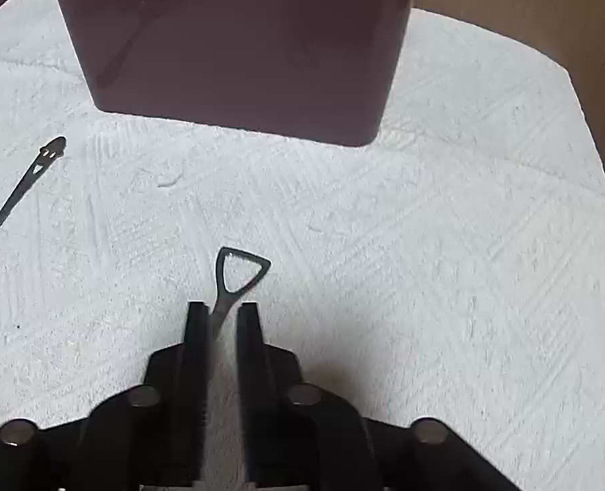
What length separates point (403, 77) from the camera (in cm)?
26.6

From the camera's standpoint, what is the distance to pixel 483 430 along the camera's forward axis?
0.15 meters

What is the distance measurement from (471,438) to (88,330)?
16.8cm

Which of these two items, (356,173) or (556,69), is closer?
(356,173)

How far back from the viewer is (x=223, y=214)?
0.20 m

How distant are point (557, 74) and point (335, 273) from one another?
0.30 metres

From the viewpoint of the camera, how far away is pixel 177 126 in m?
0.23

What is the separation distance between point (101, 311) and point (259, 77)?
13.6 cm

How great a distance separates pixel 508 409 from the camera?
0.16m

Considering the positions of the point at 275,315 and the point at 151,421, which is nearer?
the point at 151,421

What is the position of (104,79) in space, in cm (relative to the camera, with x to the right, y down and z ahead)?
(-11.2, -9.7, 20.6)

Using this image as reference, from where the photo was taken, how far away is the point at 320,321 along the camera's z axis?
17.2 cm

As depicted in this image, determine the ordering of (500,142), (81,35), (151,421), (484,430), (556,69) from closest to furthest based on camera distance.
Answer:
1. (151,421)
2. (484,430)
3. (81,35)
4. (500,142)
5. (556,69)

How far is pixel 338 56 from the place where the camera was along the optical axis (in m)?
0.18

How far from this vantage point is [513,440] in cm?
14.9

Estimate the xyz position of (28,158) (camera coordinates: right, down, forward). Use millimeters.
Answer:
(-161, -50, 203)

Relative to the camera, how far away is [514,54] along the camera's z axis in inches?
11.97

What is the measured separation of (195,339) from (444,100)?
0.23 m

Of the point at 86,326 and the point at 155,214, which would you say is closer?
the point at 86,326

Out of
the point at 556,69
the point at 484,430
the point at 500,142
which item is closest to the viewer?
the point at 484,430

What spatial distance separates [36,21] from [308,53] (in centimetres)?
29.8

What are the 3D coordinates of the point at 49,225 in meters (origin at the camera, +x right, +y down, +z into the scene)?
(-0.127, -0.008, 0.182)

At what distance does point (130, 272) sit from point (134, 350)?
0.123 ft
